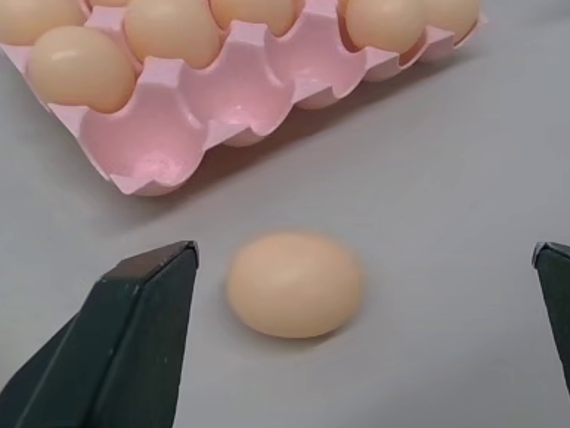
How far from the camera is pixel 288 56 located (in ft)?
0.92

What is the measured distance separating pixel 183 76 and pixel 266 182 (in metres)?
0.06

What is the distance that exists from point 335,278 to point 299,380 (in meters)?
0.04

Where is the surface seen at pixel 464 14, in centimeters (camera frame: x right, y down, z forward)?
(9.4, -10.5, 30.2)

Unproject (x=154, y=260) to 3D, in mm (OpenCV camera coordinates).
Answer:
(-20, 7, 90)

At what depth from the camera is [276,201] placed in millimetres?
251

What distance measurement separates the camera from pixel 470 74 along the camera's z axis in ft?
1.07

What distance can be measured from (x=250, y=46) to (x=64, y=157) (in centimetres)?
9.4

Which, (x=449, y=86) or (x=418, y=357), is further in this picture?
(x=449, y=86)

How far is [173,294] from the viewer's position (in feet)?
0.29

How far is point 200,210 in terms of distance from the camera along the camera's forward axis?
243mm

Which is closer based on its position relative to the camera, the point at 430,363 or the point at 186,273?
the point at 186,273

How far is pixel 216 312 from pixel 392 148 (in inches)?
4.82

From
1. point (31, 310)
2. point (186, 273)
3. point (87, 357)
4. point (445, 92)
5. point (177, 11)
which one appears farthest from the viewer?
point (445, 92)

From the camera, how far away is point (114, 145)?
0.24 m

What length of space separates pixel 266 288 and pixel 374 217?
0.250 ft

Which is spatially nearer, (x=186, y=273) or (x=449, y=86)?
(x=186, y=273)

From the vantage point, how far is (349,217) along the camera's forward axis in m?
0.25

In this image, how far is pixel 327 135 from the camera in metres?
0.28

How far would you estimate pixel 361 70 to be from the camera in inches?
10.58

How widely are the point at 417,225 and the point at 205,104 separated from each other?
106 millimetres

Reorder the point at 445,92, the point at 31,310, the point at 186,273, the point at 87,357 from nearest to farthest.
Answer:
the point at 87,357 < the point at 186,273 < the point at 31,310 < the point at 445,92

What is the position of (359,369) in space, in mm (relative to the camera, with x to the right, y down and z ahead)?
(27, 56, 206)
